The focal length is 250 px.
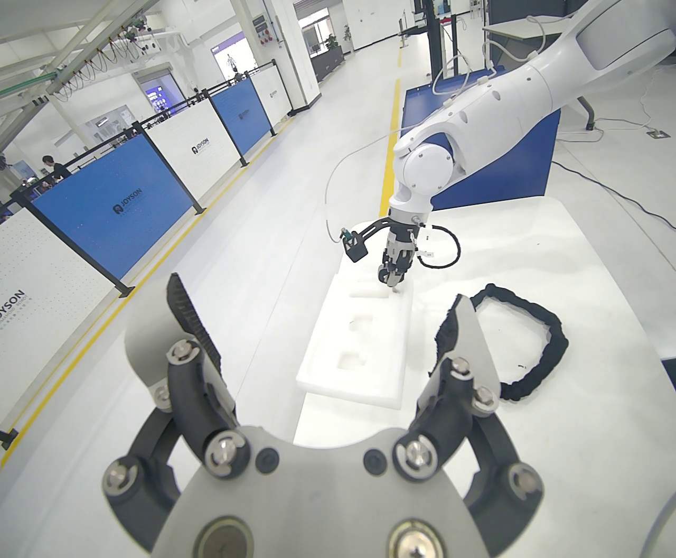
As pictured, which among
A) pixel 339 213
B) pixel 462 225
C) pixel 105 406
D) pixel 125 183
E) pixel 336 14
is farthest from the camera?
pixel 336 14

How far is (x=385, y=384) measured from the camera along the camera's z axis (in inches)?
17.39

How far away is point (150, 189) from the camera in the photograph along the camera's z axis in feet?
9.612

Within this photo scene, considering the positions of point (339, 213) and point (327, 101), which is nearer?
point (339, 213)

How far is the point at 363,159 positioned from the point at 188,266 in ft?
7.078

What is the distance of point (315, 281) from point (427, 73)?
194.68 inches

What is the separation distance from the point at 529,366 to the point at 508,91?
42.5cm

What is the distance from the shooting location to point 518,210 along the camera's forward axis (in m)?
0.675

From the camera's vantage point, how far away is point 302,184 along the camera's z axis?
2860 millimetres

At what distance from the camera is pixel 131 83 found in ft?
16.326

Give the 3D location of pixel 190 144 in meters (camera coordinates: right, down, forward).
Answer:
(-1.807, -1.898, 3.352)

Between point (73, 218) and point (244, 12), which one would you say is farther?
point (244, 12)

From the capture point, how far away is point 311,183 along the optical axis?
2.797 meters

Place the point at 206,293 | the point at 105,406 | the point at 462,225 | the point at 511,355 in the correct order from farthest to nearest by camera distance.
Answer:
the point at 206,293
the point at 105,406
the point at 462,225
the point at 511,355

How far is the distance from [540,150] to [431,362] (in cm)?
67.0

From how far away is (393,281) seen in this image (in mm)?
547

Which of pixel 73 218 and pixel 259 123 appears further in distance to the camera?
pixel 259 123

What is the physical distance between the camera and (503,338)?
0.458m

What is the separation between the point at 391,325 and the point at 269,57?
6682 mm

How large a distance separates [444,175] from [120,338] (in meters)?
2.558

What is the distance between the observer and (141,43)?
4927 millimetres

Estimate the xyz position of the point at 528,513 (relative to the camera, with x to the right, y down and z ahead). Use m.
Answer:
(0.048, 0.053, 0.053)

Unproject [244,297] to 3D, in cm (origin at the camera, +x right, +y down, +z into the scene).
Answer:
(-56.9, 10.0, 181.6)
